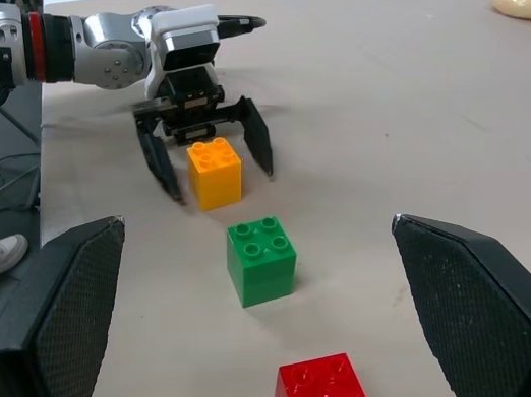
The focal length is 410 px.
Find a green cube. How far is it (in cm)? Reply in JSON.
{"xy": [260, 251], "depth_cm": 20.6}
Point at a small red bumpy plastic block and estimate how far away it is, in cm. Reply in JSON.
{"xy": [319, 393], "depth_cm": 15.2}
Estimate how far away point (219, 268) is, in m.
0.25
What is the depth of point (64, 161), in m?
0.34
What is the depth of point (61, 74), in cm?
34.3
